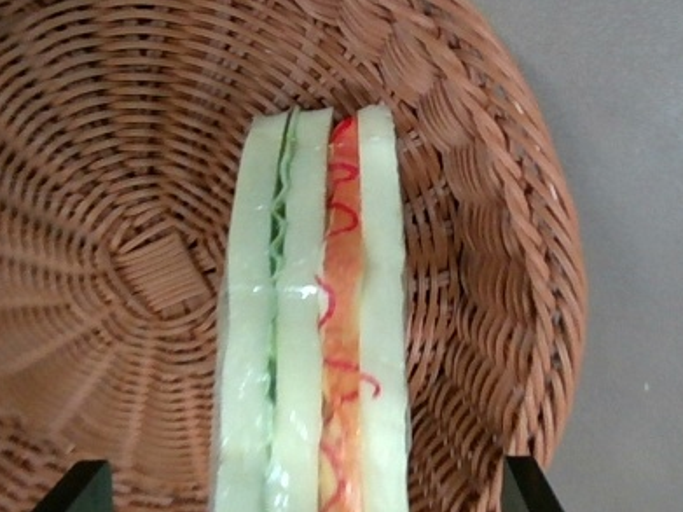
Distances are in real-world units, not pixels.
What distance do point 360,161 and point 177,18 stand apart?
0.088 metres

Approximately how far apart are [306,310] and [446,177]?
2.94 inches

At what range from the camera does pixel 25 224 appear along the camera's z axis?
0.257 m

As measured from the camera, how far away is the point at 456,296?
0.233 meters

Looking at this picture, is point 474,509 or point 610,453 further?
point 610,453

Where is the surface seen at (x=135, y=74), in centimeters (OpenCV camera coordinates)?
(-6.9, -6.2, 23.1)

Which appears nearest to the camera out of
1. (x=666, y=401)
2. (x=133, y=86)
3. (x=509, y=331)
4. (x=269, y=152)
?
(x=269, y=152)

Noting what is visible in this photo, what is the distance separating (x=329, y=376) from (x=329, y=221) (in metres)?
0.040

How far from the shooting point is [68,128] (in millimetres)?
243

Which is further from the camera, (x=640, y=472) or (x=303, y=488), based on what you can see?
(x=640, y=472)

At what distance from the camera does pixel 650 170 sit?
0.224 meters

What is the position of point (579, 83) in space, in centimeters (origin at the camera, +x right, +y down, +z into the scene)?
(8.0, -5.8, 21.8)

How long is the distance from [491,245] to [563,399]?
2.03 inches

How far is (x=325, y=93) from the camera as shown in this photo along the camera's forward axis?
218 millimetres

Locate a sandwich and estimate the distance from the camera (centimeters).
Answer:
[297, 505], 16.9 centimeters

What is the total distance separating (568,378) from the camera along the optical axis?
0.202m

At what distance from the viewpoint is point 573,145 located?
0.226m

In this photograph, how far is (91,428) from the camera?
0.284 metres
